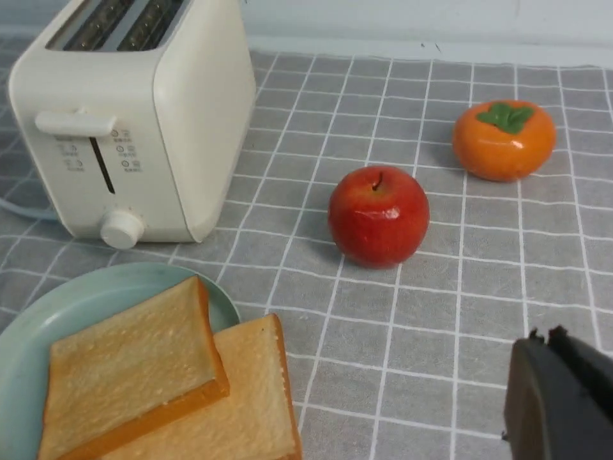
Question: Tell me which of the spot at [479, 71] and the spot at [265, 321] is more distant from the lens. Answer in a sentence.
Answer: The spot at [479, 71] is more distant.

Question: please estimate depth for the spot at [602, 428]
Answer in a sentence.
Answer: That's 8.2 centimetres.

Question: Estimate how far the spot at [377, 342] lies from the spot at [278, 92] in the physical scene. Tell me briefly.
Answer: About 34.4 centimetres, straight-line.

